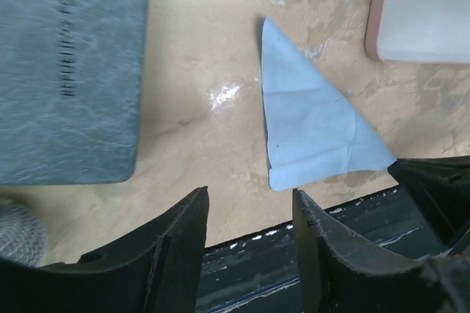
jaw tips to the light blue cloth located at 325,144 forward along the tool axis	9 centimetres
left/right shift for the light blue cloth located at 325,144	right 6 centimetres
left/right shift for the grey case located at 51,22	left 8 centimetres
